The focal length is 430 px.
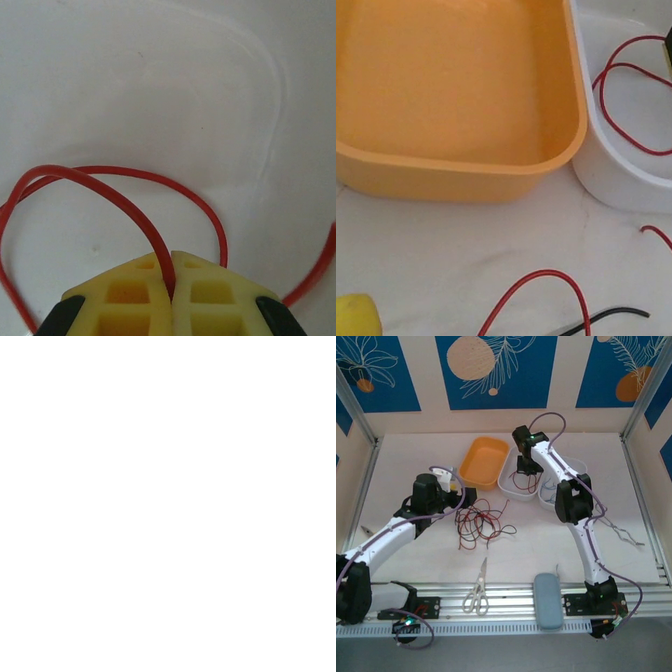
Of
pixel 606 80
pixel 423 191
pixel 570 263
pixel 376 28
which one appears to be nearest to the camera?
pixel 423 191

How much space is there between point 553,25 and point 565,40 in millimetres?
36

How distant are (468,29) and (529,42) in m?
0.05

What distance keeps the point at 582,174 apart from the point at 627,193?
0.04 m

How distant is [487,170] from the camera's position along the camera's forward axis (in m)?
0.23

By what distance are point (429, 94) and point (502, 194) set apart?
0.338 ft

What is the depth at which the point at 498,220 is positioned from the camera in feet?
0.93

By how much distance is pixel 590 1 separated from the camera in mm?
405

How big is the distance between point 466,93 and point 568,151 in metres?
0.12

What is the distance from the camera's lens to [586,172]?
29.1 centimetres

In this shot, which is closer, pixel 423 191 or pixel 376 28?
pixel 423 191

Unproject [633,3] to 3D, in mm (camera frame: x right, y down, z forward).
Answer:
(130, -166, 410)

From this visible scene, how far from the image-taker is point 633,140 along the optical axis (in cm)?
34.1

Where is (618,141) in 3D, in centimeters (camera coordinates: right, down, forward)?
(9.4, -2.2, 34.0)

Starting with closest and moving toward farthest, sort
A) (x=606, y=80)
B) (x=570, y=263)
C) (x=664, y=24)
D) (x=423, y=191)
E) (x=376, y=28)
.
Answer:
(x=423, y=191), (x=570, y=263), (x=376, y=28), (x=606, y=80), (x=664, y=24)

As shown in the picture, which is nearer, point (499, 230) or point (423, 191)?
point (423, 191)

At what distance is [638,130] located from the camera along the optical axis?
35.2 cm

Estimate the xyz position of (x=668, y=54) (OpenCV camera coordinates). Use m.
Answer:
(0.128, -0.089, 0.316)

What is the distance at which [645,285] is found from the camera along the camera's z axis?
11.11 inches

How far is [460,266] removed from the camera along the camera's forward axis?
0.26 meters

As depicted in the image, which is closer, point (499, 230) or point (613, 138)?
point (499, 230)

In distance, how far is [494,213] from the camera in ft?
0.94

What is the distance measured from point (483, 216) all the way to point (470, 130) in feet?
0.22
